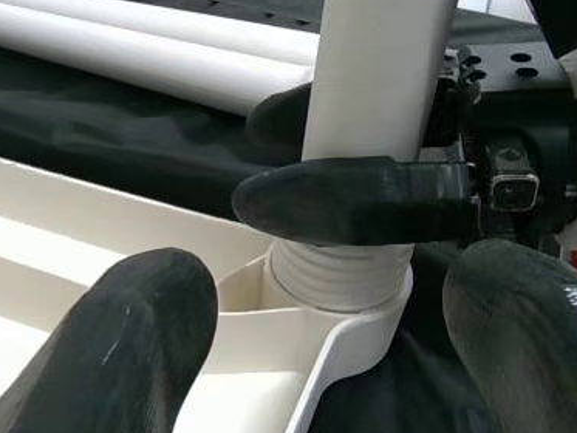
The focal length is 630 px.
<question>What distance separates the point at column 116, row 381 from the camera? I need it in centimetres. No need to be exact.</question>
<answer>Depth: 6 cm.</answer>
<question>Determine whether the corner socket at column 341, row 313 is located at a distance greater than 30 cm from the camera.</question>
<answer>No.</answer>
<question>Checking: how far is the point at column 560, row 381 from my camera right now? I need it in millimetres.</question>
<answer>About 66 mm from the camera.</answer>
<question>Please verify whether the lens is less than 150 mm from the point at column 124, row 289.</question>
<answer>Yes.</answer>
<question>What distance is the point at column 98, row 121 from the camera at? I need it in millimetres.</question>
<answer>The camera is 306 mm from the point at column 98, row 121.</answer>
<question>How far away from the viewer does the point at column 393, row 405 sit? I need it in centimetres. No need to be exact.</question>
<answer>Roughly 22 cm.</answer>
